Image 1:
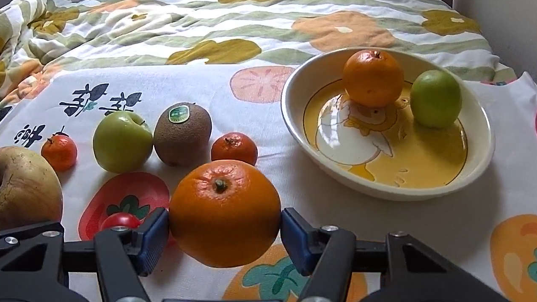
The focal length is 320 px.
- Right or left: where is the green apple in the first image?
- Left
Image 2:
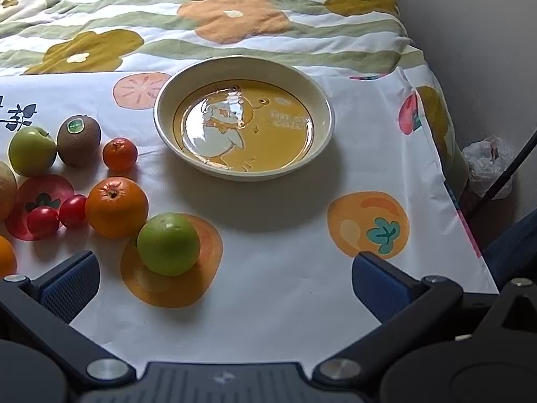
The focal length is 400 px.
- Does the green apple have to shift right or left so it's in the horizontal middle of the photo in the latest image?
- Right
